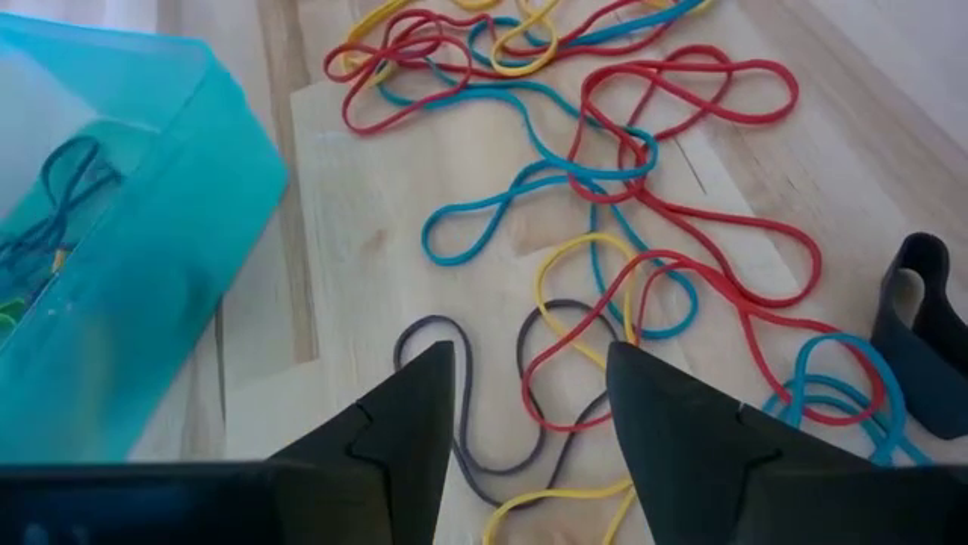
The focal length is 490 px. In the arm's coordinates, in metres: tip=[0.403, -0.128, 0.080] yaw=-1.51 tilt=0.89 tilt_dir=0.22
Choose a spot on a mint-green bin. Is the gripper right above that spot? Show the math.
Mint-green bin: pixel (136, 91)
Spot straight below the gripper: (556, 429)
Gap right in the image ≈ -0.191 m
Gap up in the image ≈ 0.163 m
Image right, in the arm's axes = (cos(yaw), sin(yaw)) = (cos(-1.51), sin(-1.51)) = (0.061, -0.998)
Image up, in the arm's axes = (-sin(yaw), cos(yaw)) = (0.998, 0.061)
Move = gap right × image right + gap up × image up = -0.191 × (0.061, -0.998) + 0.163 × (0.998, 0.061) = (0.151, 0.201) m
Target = tip + move = (0.403, -0.128) + (0.151, 0.201) = (0.554, 0.073) m
Distance to move = √(0.151² + 0.201²) = 0.251 m
Lined up (within 0.02 m)? 0.251 ≥ 0.02, so no
